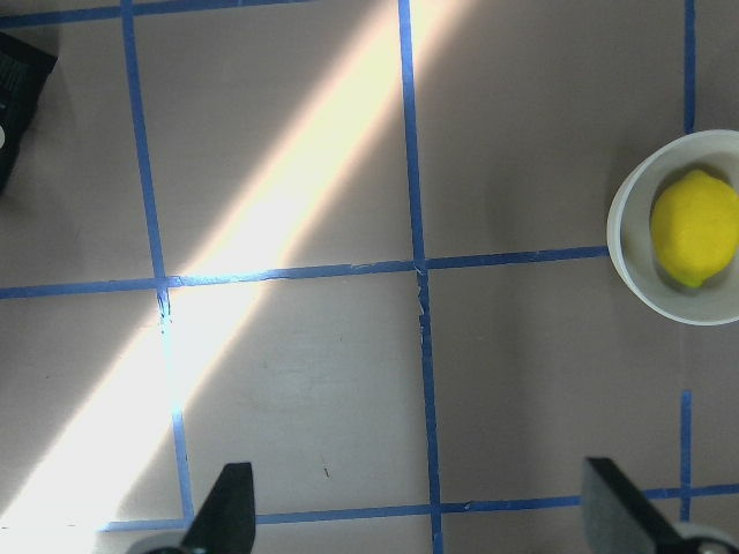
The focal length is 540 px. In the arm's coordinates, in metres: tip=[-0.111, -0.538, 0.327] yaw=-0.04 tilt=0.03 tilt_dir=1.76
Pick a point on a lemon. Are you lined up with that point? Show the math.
Lemon: pixel (696, 210)
Going straight down, the gripper lands at: (391, 309)
Error right in the picture ≈ 0.245 m
Error up in the picture ≈ 0.082 m
Picture right, in the arm's axes = (cos(yaw), sin(yaw)) = (cos(-0.04), sin(-0.04)) = (0.999, -0.040)
Picture up, in the arm's axes = (-sin(yaw), cos(yaw)) = (0.040, 0.999)
Move = error right × picture right + error up × picture up = 0.245 × (0.999, -0.040) + 0.082 × (0.040, 0.999) = (0.248, 0.072) m
Target = tip + move = (-0.111, -0.538) + (0.248, 0.072) = (0.137, -0.466) m
Distance to move = √(0.248² + 0.072²) = 0.258 m
Lined up (within 0.02 m)? 0.258 ≥ 0.02, so no
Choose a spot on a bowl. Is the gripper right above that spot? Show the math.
Bowl: pixel (709, 150)
Going straight down, the gripper lands at: (391, 309)
Error right in the picture ≈ 0.262 m
Error up in the picture ≈ 0.131 m
Picture right, in the arm's axes = (cos(yaw), sin(yaw)) = (cos(-0.04), sin(-0.04)) = (0.999, -0.040)
Picture up, in the arm's axes = (-sin(yaw), cos(yaw)) = (0.040, 0.999)
Move = error right × picture right + error up × picture up = 0.262 × (0.999, -0.040) + 0.131 × (0.040, 0.999) = (0.267, 0.120) m
Target = tip + move = (-0.111, -0.538) + (0.267, 0.120) = (0.156, -0.418) m
Distance to move = √(0.267² + 0.120²) = 0.293 m
Lined up (within 0.02 m)? 0.293 ≥ 0.02, so no
